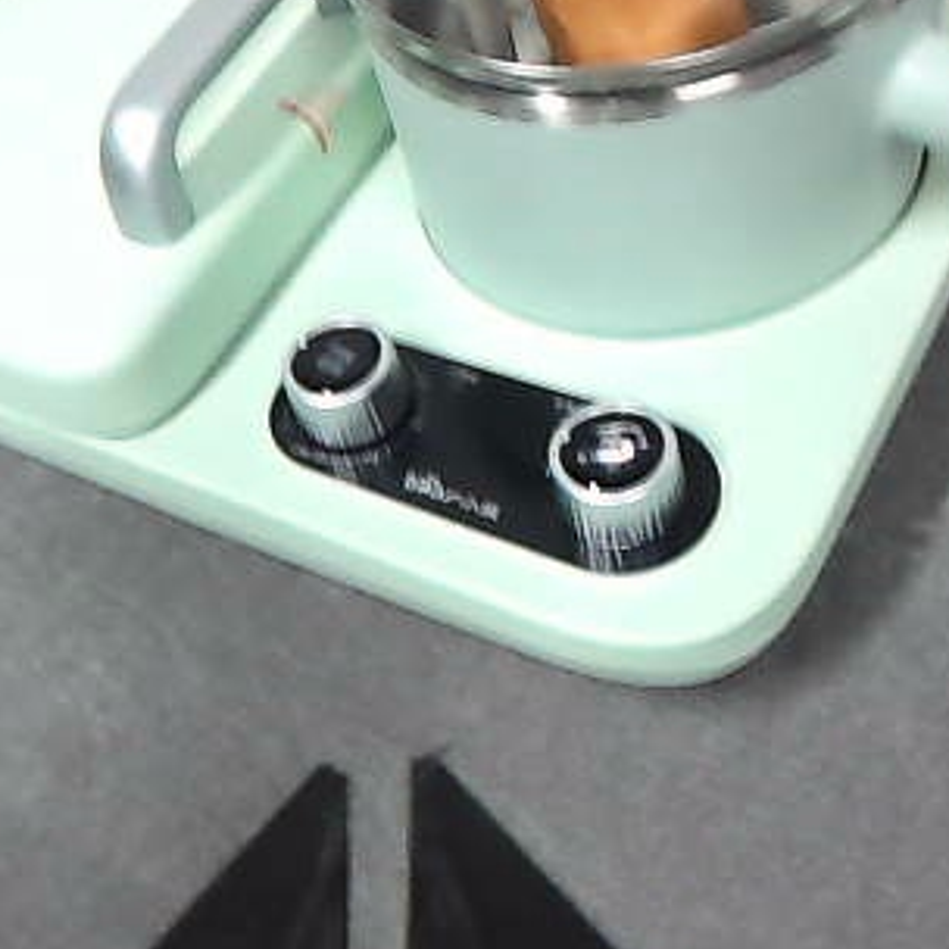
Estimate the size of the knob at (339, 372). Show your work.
Real span ≈ 3.7 cm
Edge pixels: (318, 328), (375, 443)
Span in pixels = √((375 - 318)² + (443 - 328)²) = 128 px
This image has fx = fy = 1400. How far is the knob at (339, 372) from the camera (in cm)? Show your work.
Distance = focal length × real span / span in pixels = 1400 × 3.7 / 128 = 40.5 cm
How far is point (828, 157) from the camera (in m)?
0.354
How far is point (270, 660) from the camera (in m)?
0.425
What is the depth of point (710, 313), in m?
0.385
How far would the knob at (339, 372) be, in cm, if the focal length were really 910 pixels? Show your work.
Distance = focal length × real span / span in pixels = 910 × 3.7 / 128 = 26.3 cm
